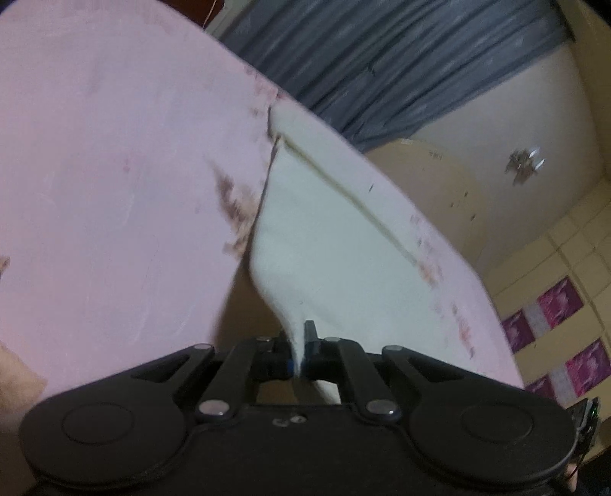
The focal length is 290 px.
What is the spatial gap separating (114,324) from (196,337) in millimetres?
44

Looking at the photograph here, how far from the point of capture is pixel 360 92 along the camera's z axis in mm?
1552

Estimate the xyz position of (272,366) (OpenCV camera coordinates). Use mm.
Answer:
(-10, 42, 106)

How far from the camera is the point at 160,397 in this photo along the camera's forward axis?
0.198ft

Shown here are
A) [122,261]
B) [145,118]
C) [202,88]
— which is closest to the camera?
[122,261]

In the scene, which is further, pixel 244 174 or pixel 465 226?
pixel 465 226

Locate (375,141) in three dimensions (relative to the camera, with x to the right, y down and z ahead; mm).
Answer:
(512, -786, 1735)

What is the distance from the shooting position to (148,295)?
0.131 meters

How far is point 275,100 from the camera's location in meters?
0.502

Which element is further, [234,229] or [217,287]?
[234,229]

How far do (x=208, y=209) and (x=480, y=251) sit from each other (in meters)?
2.912

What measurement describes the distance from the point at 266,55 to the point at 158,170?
1.644 meters

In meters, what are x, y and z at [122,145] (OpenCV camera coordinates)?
(-0.133, -0.086, 0.170)

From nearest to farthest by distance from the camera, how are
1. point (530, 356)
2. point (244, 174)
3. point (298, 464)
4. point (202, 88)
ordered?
1. point (298, 464)
2. point (244, 174)
3. point (202, 88)
4. point (530, 356)

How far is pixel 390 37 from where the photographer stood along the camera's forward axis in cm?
124.8

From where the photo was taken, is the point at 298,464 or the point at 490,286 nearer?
the point at 298,464

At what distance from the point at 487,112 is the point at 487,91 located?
171mm

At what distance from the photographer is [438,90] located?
1481 mm

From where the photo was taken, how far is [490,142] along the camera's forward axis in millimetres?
1702

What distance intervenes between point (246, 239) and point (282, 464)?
18.4 centimetres

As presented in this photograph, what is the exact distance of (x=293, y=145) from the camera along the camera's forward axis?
0.408 m

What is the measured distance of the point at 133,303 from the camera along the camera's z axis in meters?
0.123

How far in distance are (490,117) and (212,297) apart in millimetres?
2315
